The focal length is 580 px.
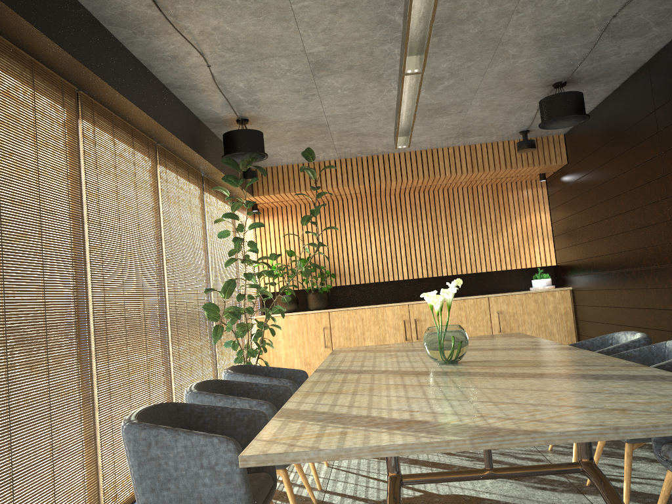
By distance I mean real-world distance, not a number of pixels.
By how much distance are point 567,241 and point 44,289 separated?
7458mm

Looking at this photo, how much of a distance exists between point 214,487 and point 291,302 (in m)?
6.64

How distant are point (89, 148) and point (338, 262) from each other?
604 cm

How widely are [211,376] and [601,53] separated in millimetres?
5263

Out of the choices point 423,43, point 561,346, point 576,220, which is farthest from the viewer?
point 576,220

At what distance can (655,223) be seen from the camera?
5995 millimetres

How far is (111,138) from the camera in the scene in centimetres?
464

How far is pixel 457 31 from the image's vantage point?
15.6ft

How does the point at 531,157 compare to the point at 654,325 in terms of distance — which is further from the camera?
the point at 531,157

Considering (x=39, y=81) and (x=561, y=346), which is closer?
(x=39, y=81)

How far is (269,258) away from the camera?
27.2 feet

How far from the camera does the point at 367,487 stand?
433cm

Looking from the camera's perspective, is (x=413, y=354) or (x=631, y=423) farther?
(x=413, y=354)

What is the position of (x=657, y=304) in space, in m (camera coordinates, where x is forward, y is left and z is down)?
(6.12, -3.38, 0.55)

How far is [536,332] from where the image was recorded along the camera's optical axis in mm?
8797

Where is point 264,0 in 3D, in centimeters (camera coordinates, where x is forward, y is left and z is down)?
(400, 49, -173)

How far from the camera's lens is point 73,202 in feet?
12.9

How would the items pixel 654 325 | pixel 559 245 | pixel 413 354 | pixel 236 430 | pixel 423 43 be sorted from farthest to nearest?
pixel 559 245 → pixel 654 325 → pixel 413 354 → pixel 423 43 → pixel 236 430

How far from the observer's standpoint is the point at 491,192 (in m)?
9.61

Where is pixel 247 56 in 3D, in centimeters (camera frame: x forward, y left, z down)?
(485, 74, -163)

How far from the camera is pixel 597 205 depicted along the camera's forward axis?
7485 mm

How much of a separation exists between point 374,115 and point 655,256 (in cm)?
339

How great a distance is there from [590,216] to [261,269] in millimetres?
5135
